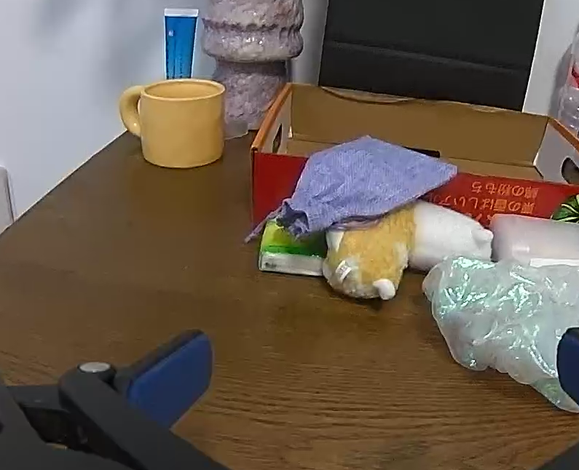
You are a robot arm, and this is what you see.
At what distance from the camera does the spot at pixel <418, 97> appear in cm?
roughly 63.6cm
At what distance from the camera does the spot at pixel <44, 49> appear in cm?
roughly 82.3cm
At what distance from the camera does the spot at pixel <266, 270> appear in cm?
roughly 41.5cm
